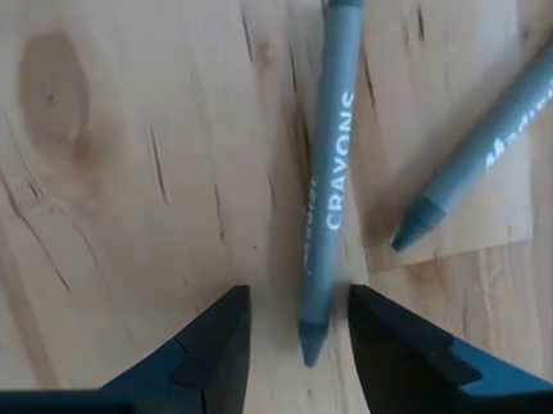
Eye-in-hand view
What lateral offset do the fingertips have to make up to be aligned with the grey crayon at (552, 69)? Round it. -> 0.05 m right
